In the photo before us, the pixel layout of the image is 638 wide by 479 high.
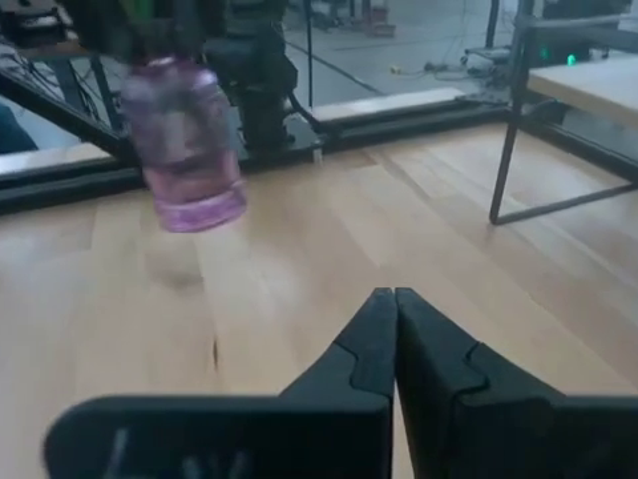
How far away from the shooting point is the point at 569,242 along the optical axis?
0.381m

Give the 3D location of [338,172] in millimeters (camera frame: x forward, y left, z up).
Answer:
(527, -25, 82)

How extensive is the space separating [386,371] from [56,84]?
1.800m

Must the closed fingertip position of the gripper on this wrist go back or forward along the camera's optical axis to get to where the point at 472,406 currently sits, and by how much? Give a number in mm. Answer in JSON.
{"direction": "back", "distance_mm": 54}

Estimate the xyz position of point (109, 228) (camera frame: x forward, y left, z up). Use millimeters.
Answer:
(450, 210, 12)

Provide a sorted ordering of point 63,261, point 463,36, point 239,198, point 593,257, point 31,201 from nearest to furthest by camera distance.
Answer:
point 239,198
point 593,257
point 63,261
point 31,201
point 463,36

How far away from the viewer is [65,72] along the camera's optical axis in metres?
1.502

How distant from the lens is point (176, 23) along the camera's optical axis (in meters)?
0.262

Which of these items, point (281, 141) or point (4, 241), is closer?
point (4, 241)

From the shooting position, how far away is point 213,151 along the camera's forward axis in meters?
0.275

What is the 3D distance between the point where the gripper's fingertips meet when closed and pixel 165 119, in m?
0.210

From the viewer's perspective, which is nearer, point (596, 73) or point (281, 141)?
point (596, 73)

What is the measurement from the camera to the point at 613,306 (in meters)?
0.311

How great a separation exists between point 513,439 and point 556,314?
312 millimetres

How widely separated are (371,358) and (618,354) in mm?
290

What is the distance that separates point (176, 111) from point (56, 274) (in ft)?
0.728

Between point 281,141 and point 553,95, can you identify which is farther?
point 281,141

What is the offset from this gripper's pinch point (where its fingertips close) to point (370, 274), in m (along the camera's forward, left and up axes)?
(0.255, -0.025, -0.012)

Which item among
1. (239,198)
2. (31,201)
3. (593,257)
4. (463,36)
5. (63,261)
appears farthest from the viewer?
(463,36)

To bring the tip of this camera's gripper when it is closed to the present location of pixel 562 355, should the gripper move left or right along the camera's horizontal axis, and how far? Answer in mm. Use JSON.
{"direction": "right", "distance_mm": 146}

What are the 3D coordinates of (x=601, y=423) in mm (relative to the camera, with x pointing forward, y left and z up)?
(32, -22, -14)

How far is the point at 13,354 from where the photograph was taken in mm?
318

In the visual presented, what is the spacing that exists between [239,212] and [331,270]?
4.17 inches

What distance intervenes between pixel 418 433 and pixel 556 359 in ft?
0.805

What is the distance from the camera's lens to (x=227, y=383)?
283 mm

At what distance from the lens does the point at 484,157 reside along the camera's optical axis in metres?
0.537

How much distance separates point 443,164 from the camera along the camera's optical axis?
52.9 cm
